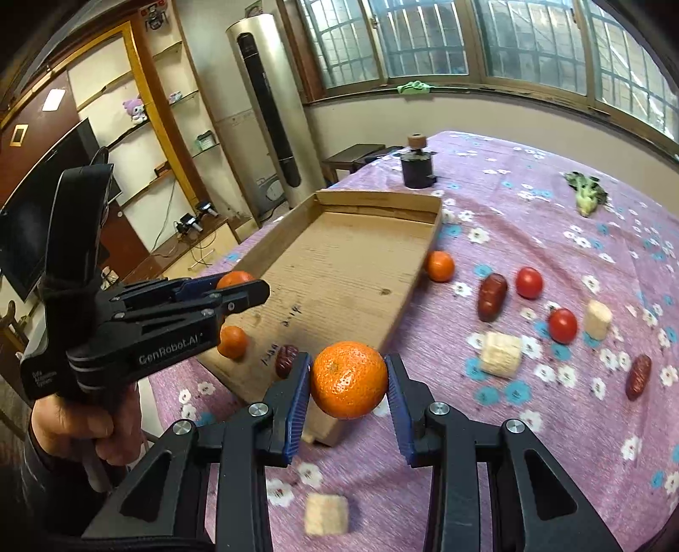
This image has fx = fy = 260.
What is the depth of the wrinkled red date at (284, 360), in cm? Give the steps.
Real size ≈ 3.0 cm
Edge pixels: (278, 376), (291, 344)
Size in pixels = √((291 − 278)² + (376 − 344)²) = 35 px
Distance from the camera = focal length × real size / size in pixels = 260 × 3.0 / 35 = 22.3 cm
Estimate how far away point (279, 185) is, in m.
2.161
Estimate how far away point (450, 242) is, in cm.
30.0
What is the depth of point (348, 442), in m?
0.172
